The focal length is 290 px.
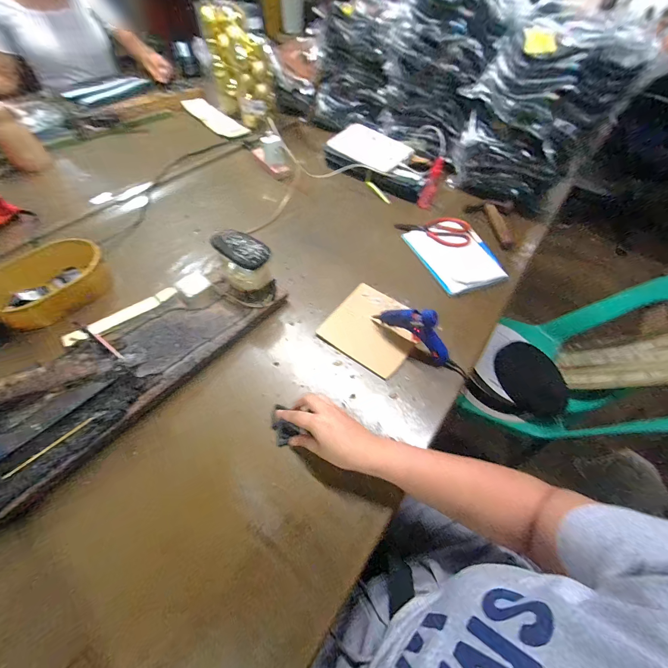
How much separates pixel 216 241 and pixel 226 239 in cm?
2.2

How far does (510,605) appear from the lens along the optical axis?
20.0 centimetres

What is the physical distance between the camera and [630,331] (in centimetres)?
77.5

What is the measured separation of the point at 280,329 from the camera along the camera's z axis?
0.534m

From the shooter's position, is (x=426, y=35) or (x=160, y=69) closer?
(x=426, y=35)

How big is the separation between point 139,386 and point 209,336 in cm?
12.2

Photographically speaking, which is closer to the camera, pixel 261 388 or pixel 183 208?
pixel 261 388

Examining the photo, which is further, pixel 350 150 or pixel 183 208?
pixel 350 150

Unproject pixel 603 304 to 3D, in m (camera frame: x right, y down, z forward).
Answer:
(0.754, -0.083, 0.817)

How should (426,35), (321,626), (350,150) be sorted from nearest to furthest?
(321,626)
(426,35)
(350,150)

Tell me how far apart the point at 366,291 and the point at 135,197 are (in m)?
0.674

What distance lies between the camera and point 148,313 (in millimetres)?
512

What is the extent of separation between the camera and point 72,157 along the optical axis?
0.851 metres

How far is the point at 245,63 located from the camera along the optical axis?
85.4 cm

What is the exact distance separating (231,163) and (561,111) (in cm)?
85.3

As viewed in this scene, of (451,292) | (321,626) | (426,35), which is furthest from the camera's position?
(426,35)

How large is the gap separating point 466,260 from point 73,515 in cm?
78.7

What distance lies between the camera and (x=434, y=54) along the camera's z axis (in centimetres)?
72.2

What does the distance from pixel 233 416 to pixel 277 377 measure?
89mm

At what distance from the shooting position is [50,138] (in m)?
0.901

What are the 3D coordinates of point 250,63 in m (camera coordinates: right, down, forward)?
(-0.246, -0.796, 0.861)

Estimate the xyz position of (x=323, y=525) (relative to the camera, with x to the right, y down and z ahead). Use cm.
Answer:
(-1.3, 24.3, 37.1)

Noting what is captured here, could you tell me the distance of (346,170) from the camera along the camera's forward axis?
32.56 inches
